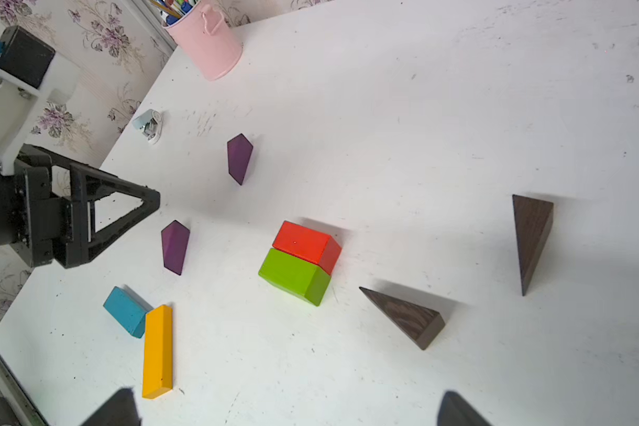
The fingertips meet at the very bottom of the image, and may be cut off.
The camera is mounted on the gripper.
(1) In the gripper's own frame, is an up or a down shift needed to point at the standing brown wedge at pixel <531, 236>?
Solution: down
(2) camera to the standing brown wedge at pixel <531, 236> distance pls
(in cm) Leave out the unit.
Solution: 25.0
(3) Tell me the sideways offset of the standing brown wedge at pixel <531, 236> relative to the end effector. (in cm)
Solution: 17.9 right
